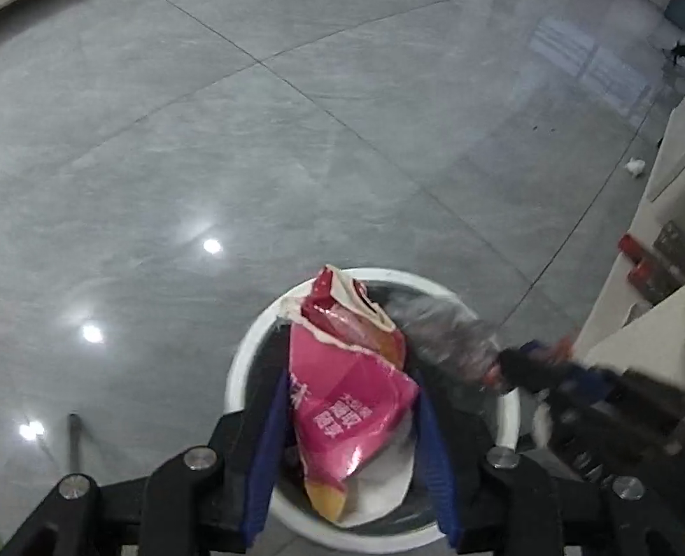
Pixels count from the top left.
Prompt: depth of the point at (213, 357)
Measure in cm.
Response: 60.1

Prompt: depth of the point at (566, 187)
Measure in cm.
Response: 89.6

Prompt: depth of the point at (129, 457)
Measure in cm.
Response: 51.0

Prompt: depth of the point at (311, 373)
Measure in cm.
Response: 11.1

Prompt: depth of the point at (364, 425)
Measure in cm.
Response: 10.2

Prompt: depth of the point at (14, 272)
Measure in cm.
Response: 60.3

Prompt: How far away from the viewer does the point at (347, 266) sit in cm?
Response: 70.9

